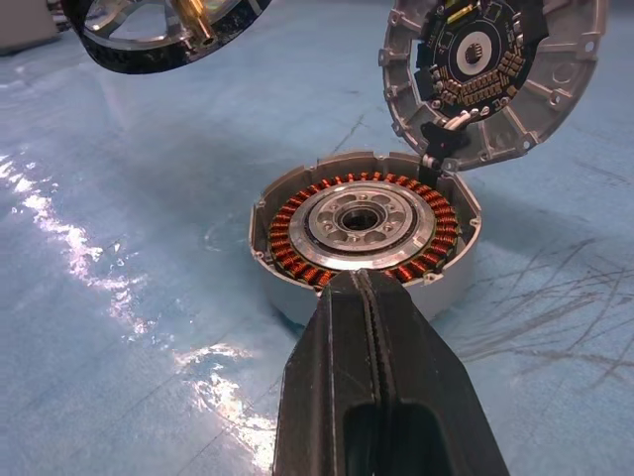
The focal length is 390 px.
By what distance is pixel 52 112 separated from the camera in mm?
412

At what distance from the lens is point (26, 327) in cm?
18.3

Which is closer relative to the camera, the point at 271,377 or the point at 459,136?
the point at 271,377

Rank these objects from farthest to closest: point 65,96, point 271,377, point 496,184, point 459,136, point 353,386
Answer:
point 65,96 → point 496,184 → point 459,136 → point 271,377 → point 353,386

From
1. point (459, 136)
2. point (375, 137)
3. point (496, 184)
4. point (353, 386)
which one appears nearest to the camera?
point (353, 386)

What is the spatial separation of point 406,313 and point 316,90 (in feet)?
1.042

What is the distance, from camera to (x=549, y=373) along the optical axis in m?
0.135

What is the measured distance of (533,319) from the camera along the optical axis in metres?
0.152

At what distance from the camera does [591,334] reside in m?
0.143

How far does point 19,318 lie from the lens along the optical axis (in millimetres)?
188

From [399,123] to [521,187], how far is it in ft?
0.261

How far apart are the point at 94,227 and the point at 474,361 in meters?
0.221

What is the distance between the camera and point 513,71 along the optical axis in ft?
0.489

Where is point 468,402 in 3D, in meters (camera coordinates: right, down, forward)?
(0.024, 0.026, 0.061)

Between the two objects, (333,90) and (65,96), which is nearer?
(333,90)

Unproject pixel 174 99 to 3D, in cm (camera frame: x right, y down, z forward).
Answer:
(-13.9, -13.9, 39.0)

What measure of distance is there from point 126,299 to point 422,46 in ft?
0.600

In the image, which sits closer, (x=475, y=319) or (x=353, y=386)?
(x=353, y=386)

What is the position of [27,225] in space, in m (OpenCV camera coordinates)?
(-0.184, -0.008, 0.249)

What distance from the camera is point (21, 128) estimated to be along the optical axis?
0.386 m

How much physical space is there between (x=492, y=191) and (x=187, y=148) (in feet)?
0.721

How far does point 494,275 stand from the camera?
17.1 cm
